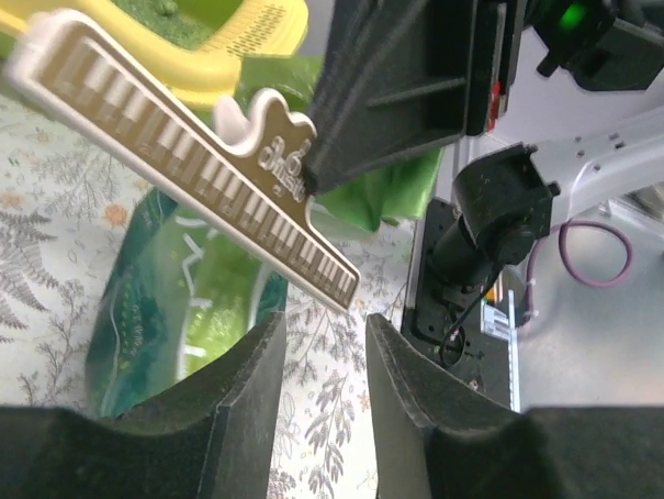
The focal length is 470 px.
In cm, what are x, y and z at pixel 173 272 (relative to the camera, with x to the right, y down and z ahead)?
(-7.4, 1.1, 22.0)

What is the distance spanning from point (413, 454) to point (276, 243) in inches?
3.65

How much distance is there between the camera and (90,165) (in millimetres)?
437

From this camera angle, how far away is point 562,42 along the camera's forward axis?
0.884ft

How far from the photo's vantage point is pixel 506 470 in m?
0.046

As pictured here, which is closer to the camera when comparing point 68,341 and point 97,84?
point 97,84

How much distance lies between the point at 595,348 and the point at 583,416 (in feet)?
1.909

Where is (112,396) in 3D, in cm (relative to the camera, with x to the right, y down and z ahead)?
(-10.0, 6.7, 21.2)

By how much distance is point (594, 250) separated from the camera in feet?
2.139

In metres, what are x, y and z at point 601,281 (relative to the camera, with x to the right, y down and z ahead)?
(0.349, 0.042, 0.605)

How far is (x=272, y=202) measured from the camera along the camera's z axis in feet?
0.495

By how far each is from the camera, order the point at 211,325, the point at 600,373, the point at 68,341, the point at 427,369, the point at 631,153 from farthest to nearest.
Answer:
the point at 600,373 > the point at 631,153 > the point at 68,341 > the point at 211,325 > the point at 427,369

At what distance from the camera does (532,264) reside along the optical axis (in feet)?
1.859

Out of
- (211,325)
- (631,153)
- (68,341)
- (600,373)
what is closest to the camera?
(211,325)

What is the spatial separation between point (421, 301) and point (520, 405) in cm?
13.5

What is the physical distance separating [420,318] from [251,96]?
11.26 inches

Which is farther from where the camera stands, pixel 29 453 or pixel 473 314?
pixel 473 314

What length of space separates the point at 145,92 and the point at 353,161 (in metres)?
0.080

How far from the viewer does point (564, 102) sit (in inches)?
27.05

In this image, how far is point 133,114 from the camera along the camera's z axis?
0.106 metres

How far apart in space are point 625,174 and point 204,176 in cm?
38.5

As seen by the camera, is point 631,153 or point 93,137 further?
point 631,153

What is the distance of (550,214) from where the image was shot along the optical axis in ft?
1.319
